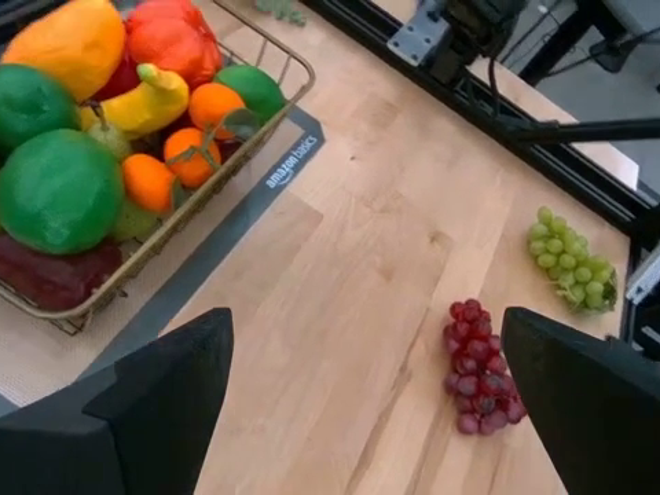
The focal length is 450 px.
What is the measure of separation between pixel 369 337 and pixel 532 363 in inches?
13.01

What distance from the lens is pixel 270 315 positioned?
1.288 feet

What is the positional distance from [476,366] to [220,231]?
264mm

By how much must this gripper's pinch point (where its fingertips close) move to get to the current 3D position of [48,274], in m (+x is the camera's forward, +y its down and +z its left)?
(0.179, -0.002, 0.194)

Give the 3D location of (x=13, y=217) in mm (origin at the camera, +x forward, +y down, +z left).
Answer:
(246, -17, 177)

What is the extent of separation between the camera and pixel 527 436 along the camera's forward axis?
0.43 metres

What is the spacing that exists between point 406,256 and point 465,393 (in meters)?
0.15

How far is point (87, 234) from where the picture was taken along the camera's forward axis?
10.35 inches

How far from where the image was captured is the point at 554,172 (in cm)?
62.5

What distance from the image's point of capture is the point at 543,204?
602 millimetres

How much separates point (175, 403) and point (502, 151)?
0.63 m

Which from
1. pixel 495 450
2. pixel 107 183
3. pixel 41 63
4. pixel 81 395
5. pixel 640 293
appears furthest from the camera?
pixel 640 293

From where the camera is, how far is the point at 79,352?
326 millimetres

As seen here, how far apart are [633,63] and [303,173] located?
3531mm

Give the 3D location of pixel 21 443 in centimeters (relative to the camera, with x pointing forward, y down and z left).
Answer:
(4.3, 1.9, 3.1)

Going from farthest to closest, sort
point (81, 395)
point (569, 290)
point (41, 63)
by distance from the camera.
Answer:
point (569, 290), point (41, 63), point (81, 395)

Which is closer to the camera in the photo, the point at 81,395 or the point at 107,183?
the point at 81,395

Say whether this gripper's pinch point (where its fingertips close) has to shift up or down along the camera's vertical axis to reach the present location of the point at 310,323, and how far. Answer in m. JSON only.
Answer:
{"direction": "down", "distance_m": 0.049}

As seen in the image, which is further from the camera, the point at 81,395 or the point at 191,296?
the point at 191,296

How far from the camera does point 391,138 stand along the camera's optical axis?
1.823 feet

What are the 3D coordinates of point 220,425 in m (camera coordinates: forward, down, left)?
(0.338, 0.136, 0.084)

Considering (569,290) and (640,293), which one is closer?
(569,290)

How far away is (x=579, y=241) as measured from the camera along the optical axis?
1.710 ft

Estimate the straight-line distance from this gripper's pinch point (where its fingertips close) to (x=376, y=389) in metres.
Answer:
0.31

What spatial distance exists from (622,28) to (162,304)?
990mm

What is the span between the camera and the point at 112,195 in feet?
0.91

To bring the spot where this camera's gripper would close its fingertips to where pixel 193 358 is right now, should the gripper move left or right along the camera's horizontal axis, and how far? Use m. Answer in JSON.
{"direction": "left", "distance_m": 0.035}
